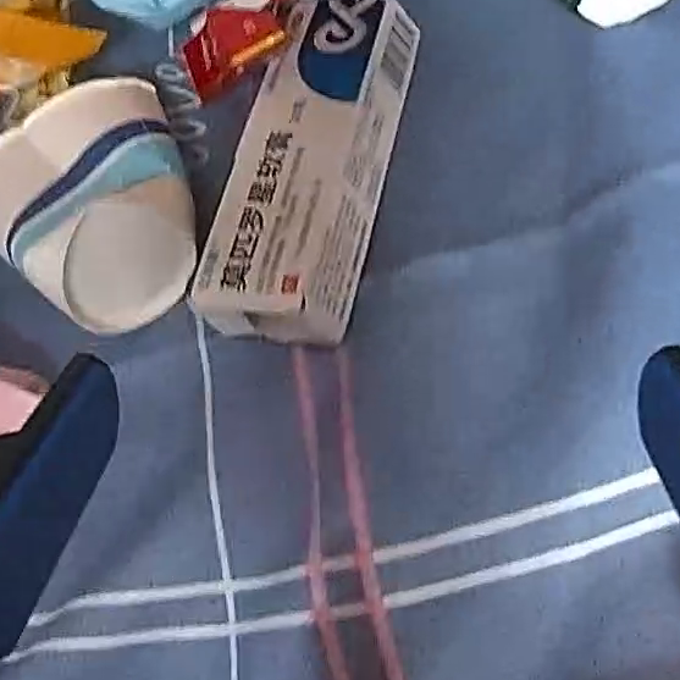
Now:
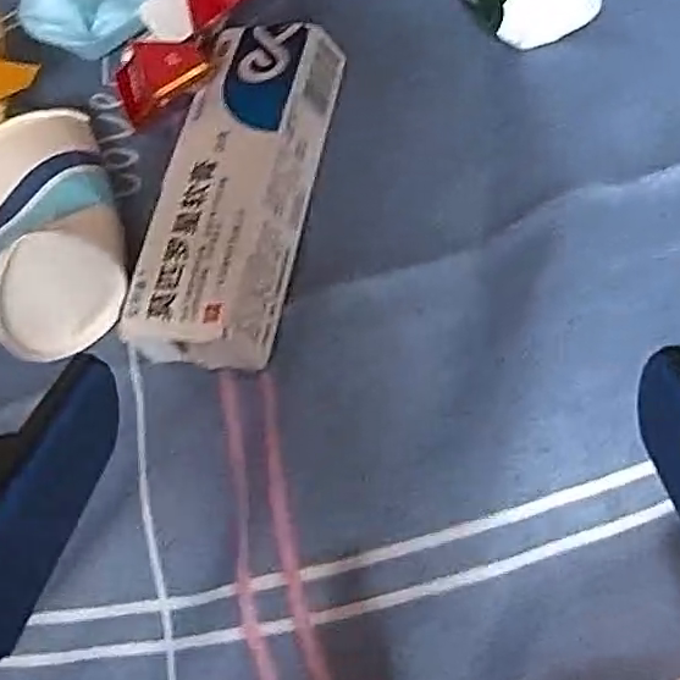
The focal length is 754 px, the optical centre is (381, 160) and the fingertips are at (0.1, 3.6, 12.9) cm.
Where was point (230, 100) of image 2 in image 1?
[305, 71]
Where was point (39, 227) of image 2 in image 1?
[106, 196]
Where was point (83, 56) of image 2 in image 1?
[149, 27]
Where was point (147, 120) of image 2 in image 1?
[219, 89]
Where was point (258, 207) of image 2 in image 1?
[336, 178]
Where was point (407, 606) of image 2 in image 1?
[478, 590]
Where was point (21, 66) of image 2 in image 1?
[88, 32]
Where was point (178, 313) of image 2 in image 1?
[253, 284]
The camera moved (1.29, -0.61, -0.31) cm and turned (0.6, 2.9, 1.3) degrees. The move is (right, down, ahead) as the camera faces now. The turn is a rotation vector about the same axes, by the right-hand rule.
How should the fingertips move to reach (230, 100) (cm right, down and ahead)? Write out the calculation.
Same point in image 1: (305, 71)
Lens distortion: small
Corrected for the turn = (305, 71) rotated by (-0.6, -2.9, -1.3) degrees = (264, 81)
Parallax in x = 264 - 230 = 34 px
Pixels from centre = 264 - 381 = -117 px
Depth = (focal length · move right - pixels from centre · move ahead) / parallax = (754 · 1.29 - (-117) · (-0.31)) / 34 = (972.66 - 36.27) / 34 = 936.39 / 34 = 27.5 cm
Right of the camera = (x - centre x) · depth / focal length = (230 - 381) · 27.5 / 754 = -5.5 cm
Down from the camera = (y - centre y) · depth / focal length = (100 - 160) · 27.5 / 754 = -2.2 cm
Offset = (right, down, depth) - fingertips = (-5.5, -2.2, 27.5) - (0.1, 3.6, 12.9) = (-5.6, -5.8, 14.6) cm
Would the fingertips close on that exact spot? no
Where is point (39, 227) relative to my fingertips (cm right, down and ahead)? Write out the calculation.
Same point in image 1: (106, 196)
Lens distortion: too large to triangulate
Depth ≈ 22.7 cm
Right of the camera ≈ -11.1 cm
Down from the camera ≈ 2.2 cm
Offset = (right, down, depth) - fingertips = (-11.1, 2.2, 22.7) - (0.1, 3.6, 12.9) = (-11.2, -1.4, 9.8) cm
Would the fingertips close on that exact spot? no
